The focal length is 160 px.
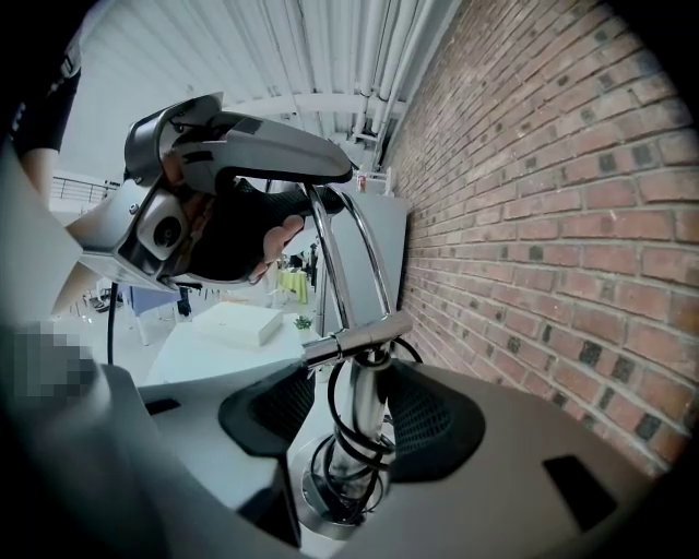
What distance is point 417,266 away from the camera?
0.97 meters

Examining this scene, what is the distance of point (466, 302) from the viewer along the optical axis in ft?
1.72

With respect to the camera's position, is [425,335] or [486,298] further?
[425,335]

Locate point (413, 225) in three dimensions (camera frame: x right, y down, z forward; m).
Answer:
(0.434, -0.370, 1.075)

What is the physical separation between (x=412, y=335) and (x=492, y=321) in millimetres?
603

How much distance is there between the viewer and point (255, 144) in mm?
69

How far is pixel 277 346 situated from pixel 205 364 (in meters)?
0.25

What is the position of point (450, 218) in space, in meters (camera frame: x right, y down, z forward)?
(0.444, -0.266, 0.646)

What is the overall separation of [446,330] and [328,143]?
0.75 meters

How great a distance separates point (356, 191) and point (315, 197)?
1.01 metres

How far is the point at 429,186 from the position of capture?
0.83m

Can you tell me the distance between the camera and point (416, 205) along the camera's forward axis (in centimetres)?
102.2

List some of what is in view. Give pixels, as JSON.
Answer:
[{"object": "black cord", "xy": [328, 459]}, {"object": "upright post", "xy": [360, 399]}]

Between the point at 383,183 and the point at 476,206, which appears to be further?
the point at 383,183

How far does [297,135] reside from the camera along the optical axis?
7.7 centimetres

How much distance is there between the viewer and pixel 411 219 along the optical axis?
1.12 m

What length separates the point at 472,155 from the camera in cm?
46.1

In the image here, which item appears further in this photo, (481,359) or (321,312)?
(321,312)
